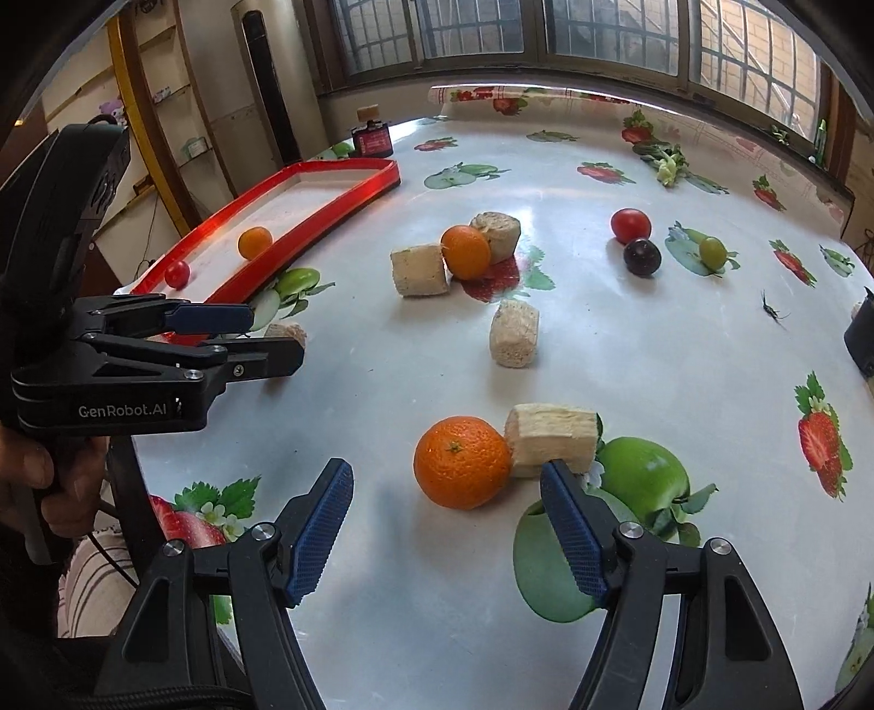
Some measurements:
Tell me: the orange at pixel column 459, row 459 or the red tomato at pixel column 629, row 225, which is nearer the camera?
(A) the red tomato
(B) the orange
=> (B) the orange
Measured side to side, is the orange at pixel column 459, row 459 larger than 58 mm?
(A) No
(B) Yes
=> (A) No
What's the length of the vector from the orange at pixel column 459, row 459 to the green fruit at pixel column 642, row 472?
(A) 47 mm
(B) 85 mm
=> (B) 85 mm
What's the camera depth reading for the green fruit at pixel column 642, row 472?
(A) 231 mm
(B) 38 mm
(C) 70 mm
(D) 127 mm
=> (D) 127 mm
